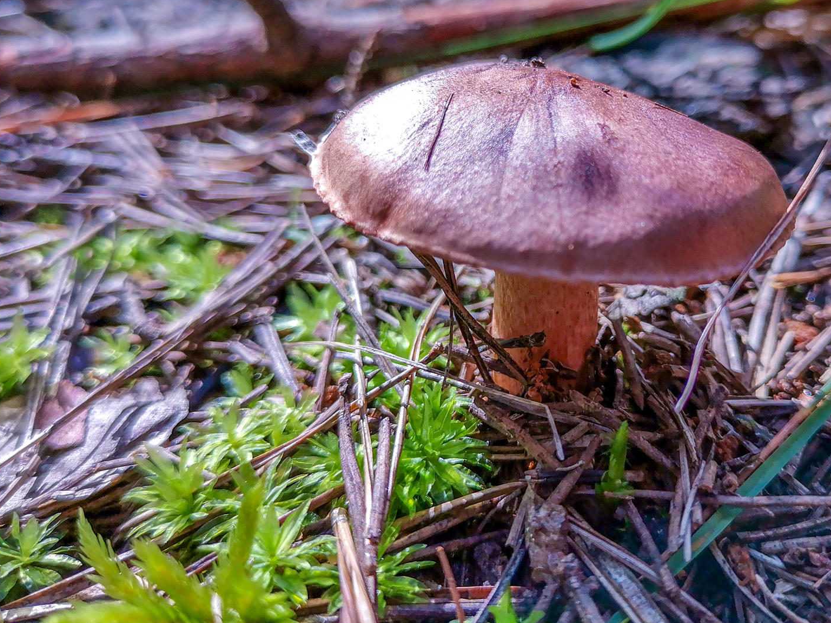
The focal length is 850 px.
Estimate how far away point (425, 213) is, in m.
0.105
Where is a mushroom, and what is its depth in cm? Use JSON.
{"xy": [547, 191], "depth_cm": 10.5}
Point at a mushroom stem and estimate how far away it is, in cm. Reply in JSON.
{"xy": [545, 317], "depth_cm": 13.4}
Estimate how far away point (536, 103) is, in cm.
11.8
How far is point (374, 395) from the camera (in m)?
0.135
